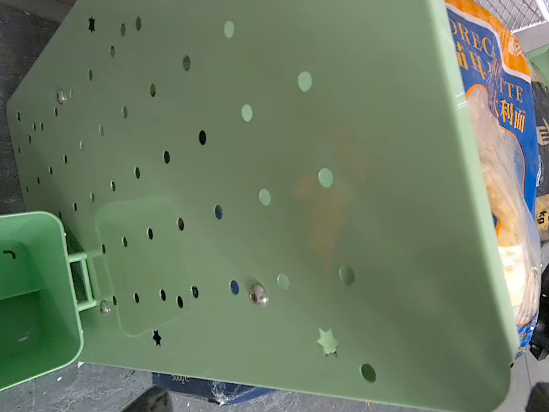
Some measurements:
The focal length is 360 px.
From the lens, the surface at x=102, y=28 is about 218 millimetres away.
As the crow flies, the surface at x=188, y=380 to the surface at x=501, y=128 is 245 millimetres.
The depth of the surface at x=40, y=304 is 324 millimetres.
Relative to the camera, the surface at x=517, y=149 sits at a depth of 231 millimetres.
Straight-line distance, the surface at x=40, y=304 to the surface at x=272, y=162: 270 millimetres.
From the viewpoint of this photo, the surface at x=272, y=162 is 133 millimetres away.
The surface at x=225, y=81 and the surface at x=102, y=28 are 109 millimetres apart.
